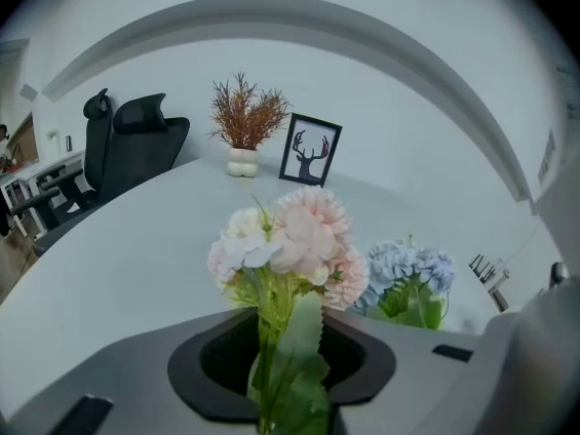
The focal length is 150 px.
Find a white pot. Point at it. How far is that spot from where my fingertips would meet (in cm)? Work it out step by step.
Where the fingertips would meet: pixel (291, 307), depth ~ 11.0 cm
White pot: pixel (243, 161), depth ~ 39.8 cm
Forward = object depth - fingertip depth = 39.8 - 11.0 = 28.8 cm
Right of the fingertips ~ -11.2 cm
Down from the fingertips ~ -26.1 cm
Straight-line distance = sqrt(forward**2 + right**2 + down**2) = sqrt(28.8**2 + (-11.2)**2 + (-26.1)**2) = 40.4 cm
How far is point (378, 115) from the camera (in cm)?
54.2
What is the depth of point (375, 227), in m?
0.352
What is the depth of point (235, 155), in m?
0.382
